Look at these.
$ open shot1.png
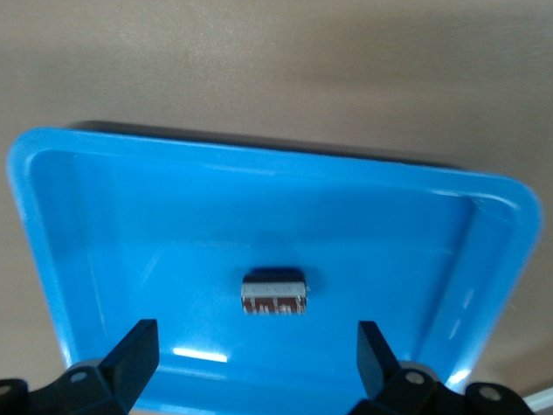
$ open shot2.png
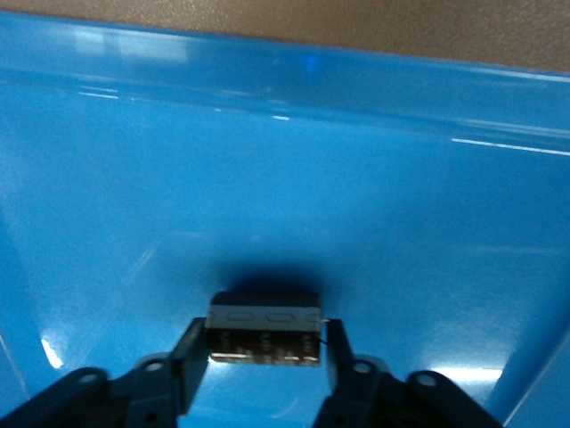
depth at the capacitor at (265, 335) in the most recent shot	5 inches.
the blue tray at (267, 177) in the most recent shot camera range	5 inches.
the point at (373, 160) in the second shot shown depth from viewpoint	5 inches.
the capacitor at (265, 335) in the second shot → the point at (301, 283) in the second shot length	1 inch.
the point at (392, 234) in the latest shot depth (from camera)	5 inches.
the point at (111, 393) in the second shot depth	4 inches.
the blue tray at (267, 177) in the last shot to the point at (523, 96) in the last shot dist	4 inches.
